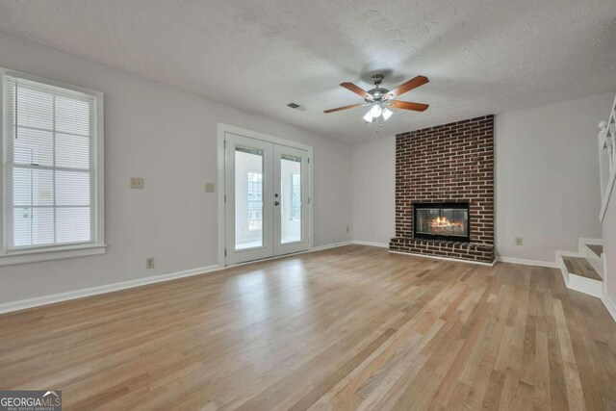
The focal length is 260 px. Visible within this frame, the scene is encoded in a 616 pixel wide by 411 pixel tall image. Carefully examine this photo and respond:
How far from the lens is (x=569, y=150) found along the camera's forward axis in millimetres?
3799

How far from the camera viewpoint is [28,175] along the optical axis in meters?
2.42

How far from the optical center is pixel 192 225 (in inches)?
140

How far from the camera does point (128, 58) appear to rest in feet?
8.87

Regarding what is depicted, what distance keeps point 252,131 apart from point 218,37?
1.94 m

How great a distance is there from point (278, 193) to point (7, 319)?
3.41 m

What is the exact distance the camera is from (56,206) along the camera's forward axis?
256cm

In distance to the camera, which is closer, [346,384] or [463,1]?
[346,384]

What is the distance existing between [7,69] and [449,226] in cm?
616

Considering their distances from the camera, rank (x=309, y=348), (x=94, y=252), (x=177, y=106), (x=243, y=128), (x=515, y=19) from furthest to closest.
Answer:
(x=243, y=128) > (x=177, y=106) > (x=94, y=252) > (x=515, y=19) > (x=309, y=348)

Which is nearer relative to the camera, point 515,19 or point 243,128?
point 515,19

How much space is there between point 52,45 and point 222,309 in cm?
302

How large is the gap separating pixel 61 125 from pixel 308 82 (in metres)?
2.64

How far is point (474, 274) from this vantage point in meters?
3.51

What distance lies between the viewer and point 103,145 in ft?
9.21

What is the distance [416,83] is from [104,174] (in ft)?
11.2

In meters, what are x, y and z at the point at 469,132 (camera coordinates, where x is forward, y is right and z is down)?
(4.60, 2.87, -1.30)

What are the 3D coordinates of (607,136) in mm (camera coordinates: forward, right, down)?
(2686, 3112, -719)

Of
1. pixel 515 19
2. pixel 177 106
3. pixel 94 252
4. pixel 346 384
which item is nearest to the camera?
pixel 346 384

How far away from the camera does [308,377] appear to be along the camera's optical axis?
1.45 meters

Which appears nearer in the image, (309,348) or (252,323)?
(309,348)

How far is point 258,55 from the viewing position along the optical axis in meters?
2.61

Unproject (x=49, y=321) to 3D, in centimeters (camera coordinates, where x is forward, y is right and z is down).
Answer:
(216, -216, 96)
